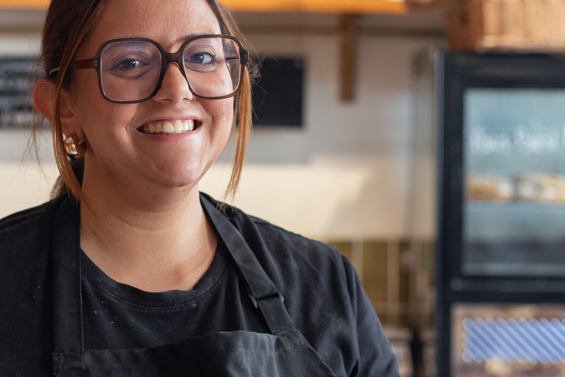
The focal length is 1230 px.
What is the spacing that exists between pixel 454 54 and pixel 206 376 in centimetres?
234

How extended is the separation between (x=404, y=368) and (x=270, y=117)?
856 millimetres

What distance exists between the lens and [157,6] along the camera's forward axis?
1.24m

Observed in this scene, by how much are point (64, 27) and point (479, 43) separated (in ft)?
7.26

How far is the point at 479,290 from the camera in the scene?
345 cm

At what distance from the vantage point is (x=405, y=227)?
12.9ft

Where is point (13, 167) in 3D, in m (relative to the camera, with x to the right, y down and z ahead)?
(-0.84, -0.07, 3.79)

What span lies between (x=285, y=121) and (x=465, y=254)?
70cm

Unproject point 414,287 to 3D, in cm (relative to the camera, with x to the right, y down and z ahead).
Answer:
(40, 30, 386)

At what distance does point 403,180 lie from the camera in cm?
393

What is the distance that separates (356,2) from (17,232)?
7.97 feet

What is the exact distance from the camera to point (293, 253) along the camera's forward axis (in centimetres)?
138

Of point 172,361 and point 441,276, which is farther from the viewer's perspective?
point 441,276

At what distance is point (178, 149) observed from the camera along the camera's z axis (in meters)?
1.22

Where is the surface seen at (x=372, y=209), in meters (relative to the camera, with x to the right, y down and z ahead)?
(0.28, 0.07, 3.92)

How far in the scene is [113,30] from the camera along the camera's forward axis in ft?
4.04

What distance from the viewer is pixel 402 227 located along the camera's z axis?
12.9 feet

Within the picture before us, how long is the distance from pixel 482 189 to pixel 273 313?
7.44 ft

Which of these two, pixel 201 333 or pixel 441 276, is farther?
pixel 441 276

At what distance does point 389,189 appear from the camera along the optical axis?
392 cm

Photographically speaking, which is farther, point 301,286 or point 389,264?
point 389,264
